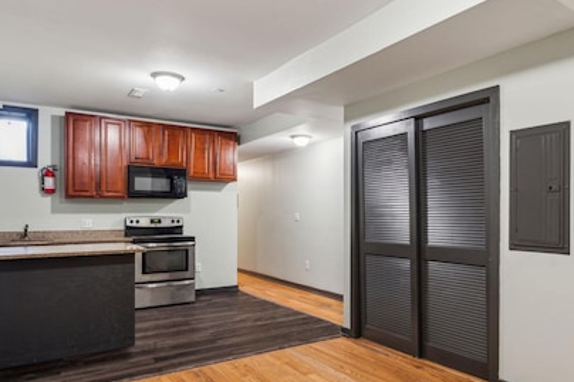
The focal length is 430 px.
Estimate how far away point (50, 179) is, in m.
5.09
